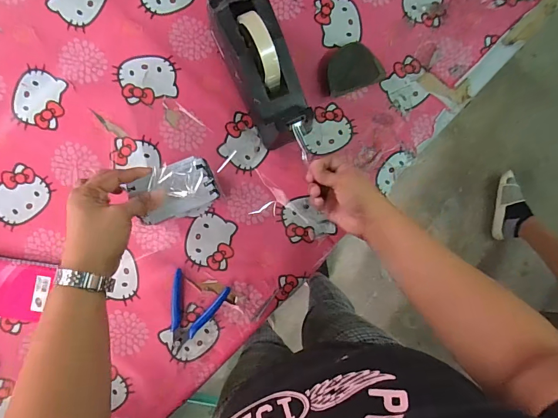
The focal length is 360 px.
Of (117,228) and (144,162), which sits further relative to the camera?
(144,162)

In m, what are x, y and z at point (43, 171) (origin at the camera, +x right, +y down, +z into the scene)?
(-0.339, -0.054, 0.524)

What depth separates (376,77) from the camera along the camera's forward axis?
551 mm

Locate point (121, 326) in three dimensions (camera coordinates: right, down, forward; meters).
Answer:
(-0.230, 0.172, 0.532)

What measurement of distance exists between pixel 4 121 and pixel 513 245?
1.444m

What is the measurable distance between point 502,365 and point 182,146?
47.1 centimetres

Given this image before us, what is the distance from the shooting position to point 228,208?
0.550 metres

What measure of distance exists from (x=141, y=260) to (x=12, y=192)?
0.205 metres

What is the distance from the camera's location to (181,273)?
1.756 ft

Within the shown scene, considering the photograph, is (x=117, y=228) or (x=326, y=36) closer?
(x=117, y=228)

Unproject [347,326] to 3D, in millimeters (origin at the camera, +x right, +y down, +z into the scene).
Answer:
(124, 212, 656)

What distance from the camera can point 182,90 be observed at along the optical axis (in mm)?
541

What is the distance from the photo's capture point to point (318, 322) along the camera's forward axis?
765mm

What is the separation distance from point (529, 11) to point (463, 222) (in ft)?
2.886

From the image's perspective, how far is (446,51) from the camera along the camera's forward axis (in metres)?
0.575

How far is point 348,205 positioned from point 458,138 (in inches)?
39.49

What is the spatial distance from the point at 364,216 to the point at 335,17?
329mm

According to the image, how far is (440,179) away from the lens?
1.330 metres

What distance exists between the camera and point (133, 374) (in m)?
0.534

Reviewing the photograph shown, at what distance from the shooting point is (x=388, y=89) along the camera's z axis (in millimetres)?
572
